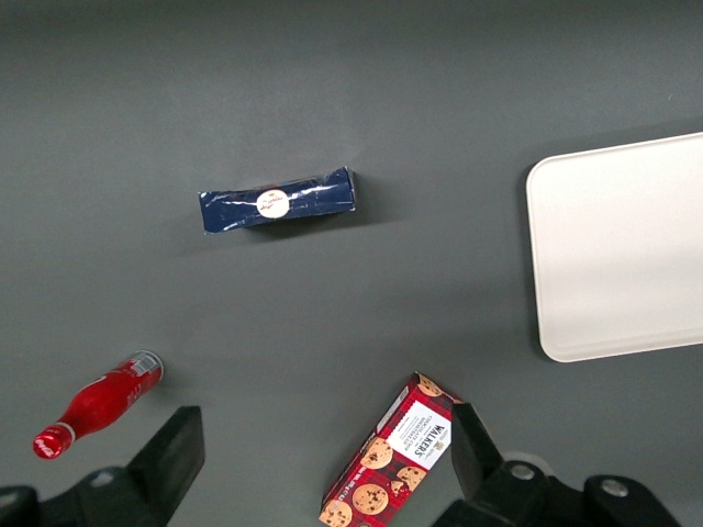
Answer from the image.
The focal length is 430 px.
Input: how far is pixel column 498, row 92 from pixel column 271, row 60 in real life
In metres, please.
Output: Estimated: 0.251m.
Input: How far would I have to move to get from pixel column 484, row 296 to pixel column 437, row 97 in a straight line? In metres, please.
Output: 0.235m
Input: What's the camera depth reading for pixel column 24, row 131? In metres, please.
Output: About 0.474m from the camera.
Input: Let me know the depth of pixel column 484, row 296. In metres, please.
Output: Approximately 0.508m.
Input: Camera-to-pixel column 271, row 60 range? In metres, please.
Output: Maybe 0.463m.
